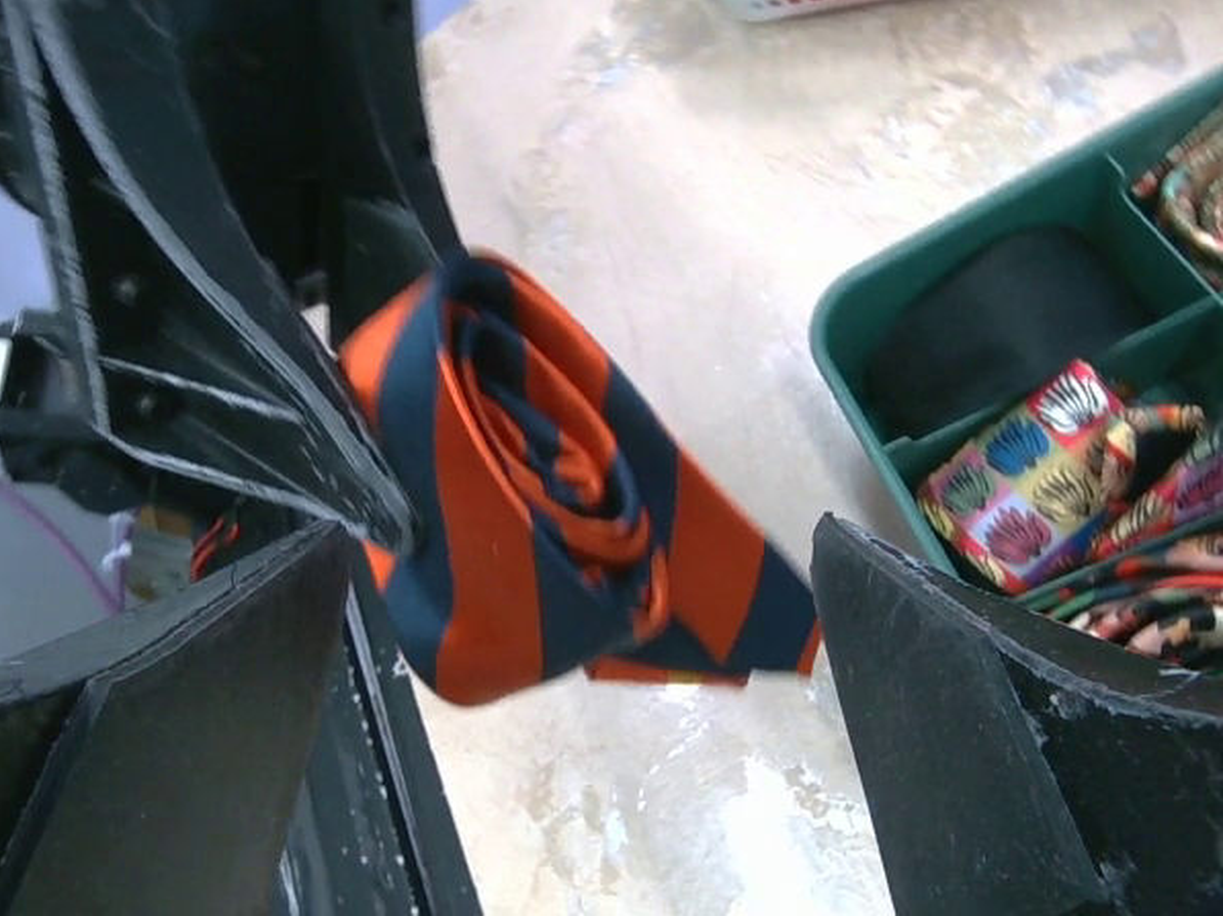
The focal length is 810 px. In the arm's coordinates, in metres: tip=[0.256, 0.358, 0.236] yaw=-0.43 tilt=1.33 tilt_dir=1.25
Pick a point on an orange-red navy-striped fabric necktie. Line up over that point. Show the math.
Orange-red navy-striped fabric necktie: pixel (578, 546)
Spot straight below the gripper: (614, 560)
Error right in the image ~ -0.004 m
Error up in the image ~ 0.001 m
Image right, in the arm's axes = (cos(yaw), sin(yaw)) = (cos(-0.43), sin(-0.43)) = (0.909, -0.417)
Image up, in the arm's axes = (-sin(yaw), cos(yaw)) = (0.417, 0.909)
Move = error right * image right + error up * image up = -0.004 * (0.909, -0.417) + 0.001 * (0.417, 0.909) = (-0.003, 0.003) m
Goal = tip + move = (0.256, 0.358) + (-0.003, 0.003) = (0.253, 0.361) m
Distance to move = sqrt((-0.003)**2 + 0.003**2) = 0.004 m
Lined up to begin with (within 0.02 m)? 0.004 < 0.02, so yes
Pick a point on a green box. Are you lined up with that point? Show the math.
Green box: pixel (1170, 361)
Spot straight below the gripper: (614, 560)
Error right in the image ~ 0.147 m
Error up in the image ~ 0.090 m
Image right, in the arm's axes = (cos(yaw), sin(yaw)) = (cos(-0.43), sin(-0.43)) = (0.909, -0.417)
Image up, in the arm's axes = (-sin(yaw), cos(yaw)) = (0.417, 0.909)
Move = error right * image right + error up * image up = 0.147 * (0.909, -0.417) + 0.090 * (0.417, 0.909) = (0.171, 0.021) m
Goal = tip + move = (0.256, 0.358) + (0.171, 0.021) = (0.427, 0.379) m
Distance to move = sqrt(0.171**2 + 0.021**2) = 0.172 m
Lined up (within 0.02 m)? 0.172 >= 0.02, so no
